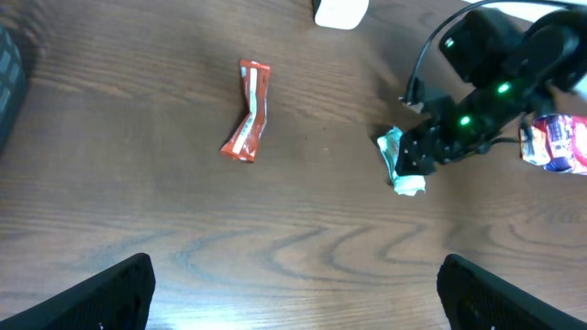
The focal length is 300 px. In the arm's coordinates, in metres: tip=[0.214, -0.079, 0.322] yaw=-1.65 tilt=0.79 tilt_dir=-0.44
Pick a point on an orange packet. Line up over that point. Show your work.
Orange packet: at (241, 147)
Where the gripper would land: (208, 252)
Gap right in the image ≈ 0.031 m
Gap up in the image ≈ 0.147 m
Image right, in the arm's axes = (cos(yaw), sin(yaw)) = (cos(-1.65), sin(-1.65)) = (-0.079, -0.997)
Image up, in the arm's axes = (-sin(yaw), cos(yaw)) = (0.997, -0.079)
Move = gap right × image right + gap up × image up = 0.031 × (-0.079, -0.997) + 0.147 × (0.997, -0.079) = (0.144, -0.043) m
Goal = tip + move = (0.214, -0.079) + (0.144, -0.043) = (0.358, -0.122) m
Distance to move = √(0.144² + (-0.043)²) = 0.150 m
Already lined up (within 0.02 m)? 0.150 ≥ 0.02, so no
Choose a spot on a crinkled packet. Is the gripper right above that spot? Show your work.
Crinkled packet: at (410, 183)
Where the gripper would land: (208, 252)
Gap right in the image ≈ 0.311 m
Gap up in the image ≈ 0.113 m
Image right, in the arm's axes = (cos(yaw), sin(yaw)) = (cos(-1.65), sin(-1.65)) = (-0.079, -0.997)
Image up, in the arm's axes = (-sin(yaw), cos(yaw)) = (0.997, -0.079)
Move = gap right × image right + gap up × image up = 0.311 × (-0.079, -0.997) + 0.113 × (0.997, -0.079) = (0.088, -0.319) m
Goal = tip + move = (0.214, -0.079) + (0.088, -0.319) = (0.302, -0.398) m
Distance to move = √(0.088² + (-0.319)²) = 0.331 m
Lined up (within 0.02 m)? 0.331 ≥ 0.02, so no
